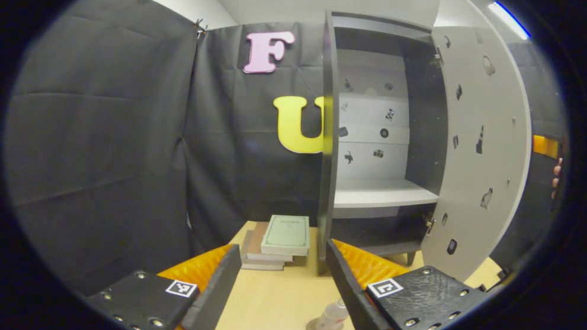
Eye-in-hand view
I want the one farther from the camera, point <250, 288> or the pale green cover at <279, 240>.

the pale green cover at <279, 240>

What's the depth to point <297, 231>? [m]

0.742 metres

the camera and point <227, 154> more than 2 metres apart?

no

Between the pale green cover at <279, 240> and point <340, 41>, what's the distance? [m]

0.902 metres

